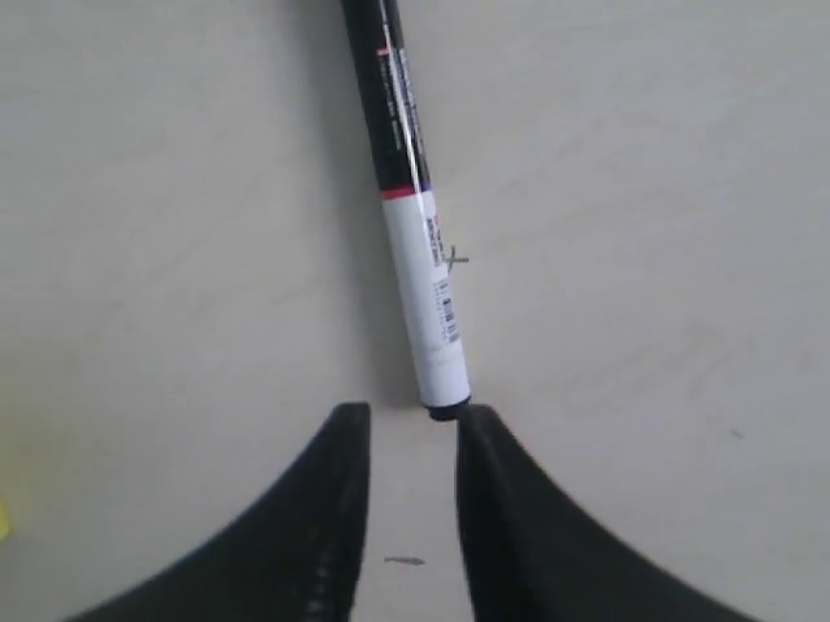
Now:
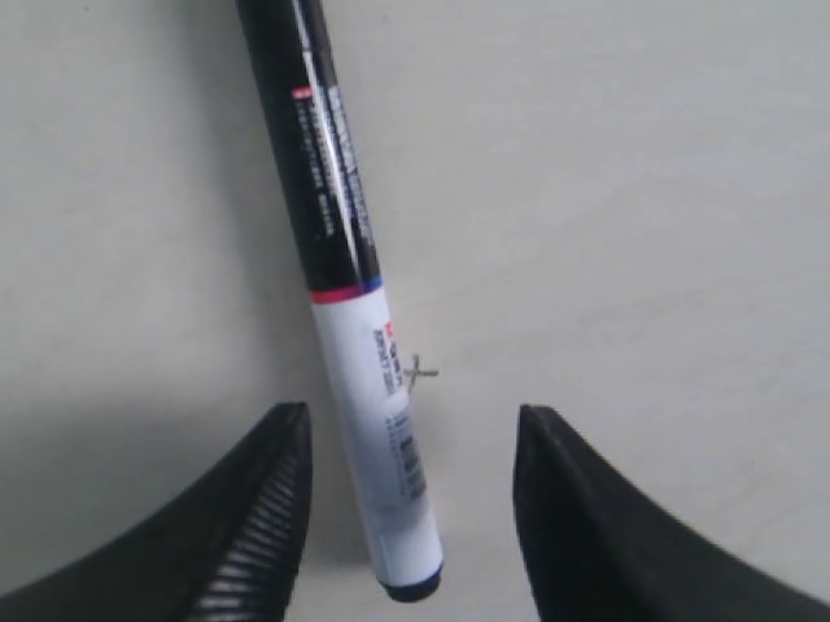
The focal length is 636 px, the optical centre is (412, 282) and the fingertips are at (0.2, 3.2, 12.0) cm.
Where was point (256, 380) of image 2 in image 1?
[339, 264]
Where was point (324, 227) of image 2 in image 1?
[395, 143]
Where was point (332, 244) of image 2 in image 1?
[398, 156]
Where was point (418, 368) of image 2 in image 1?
[454, 256]
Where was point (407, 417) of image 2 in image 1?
[447, 284]
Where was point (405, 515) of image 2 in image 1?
[445, 353]
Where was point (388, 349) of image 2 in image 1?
[435, 233]
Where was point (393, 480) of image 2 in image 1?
[437, 327]
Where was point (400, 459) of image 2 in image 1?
[442, 312]
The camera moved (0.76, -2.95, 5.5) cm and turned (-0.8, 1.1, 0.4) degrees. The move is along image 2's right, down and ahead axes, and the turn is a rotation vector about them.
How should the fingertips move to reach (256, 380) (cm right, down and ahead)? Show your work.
Match in image 1: (339, 264)
Lens distortion: small
With the camera's turn undone = (339, 264) rotated by (0.8, -1.1, -0.4) degrees = (326, 256)
Disparity in y = 256 − 380 = -124 px
Pixels from centre = 256 − 282 = -26 px
Depth = (focal length × move down − pixels from centre × move ahead) / disparity = (636 × (-2.95) − (-26) × 5.5) / (-124) = (-1876.2 − (-143)) / (-124) = -1733.2 / (-124) = 14.0 cm
Right of the camera = (x − centre x) × depth / focal length = (256 − 412) × 14.0 / 636 = -3.4 cm
Down from the camera = (y − centre y) × depth / focal length = (380 − 282) × 14.0 / 636 = 2.2 cm
Offset = (right, down, depth) − fingertips = (-3.4, 2.2, 14.0) − (0.2, 3.2, 12.0) = (-3.6, -1.0, 2.0) cm
Is that point where the fingertips would close? no
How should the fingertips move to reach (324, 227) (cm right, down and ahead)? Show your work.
Match in image 1: (395, 143)
Lens distortion: small
With the camera's turn undone = (395, 143) rotated by (0.8, -1.1, -0.4) degrees = (382, 134)
Disparity in y = 134 − 227 = -93 px
Pixels from centre = 134 − 282 = -148 px
Depth = (focal length × move down − pixels from centre × move ahead) / disparity = (636 × (-2.95) − (-148) × 5.5) / (-93) = (-1876.2 − (-814)) / (-93) = -1062.2 / (-93) = 11.4 cm
Right of the camera = (x − centre x) × depth / focal length = (324 − 412) × 11.4 / 636 = -1.6 cm
Down from the camera = (y − centre y) × depth / focal length = (227 − 282) × 11.4 / 636 = -1.0 cm
Offset = (right, down, depth) − fingertips = (-1.6, -1.0, 11.4) − (0.2, 3.2, 12.0) = (-1.8, -4.2, -0.6) cm
Is that point where the fingertips would close? no
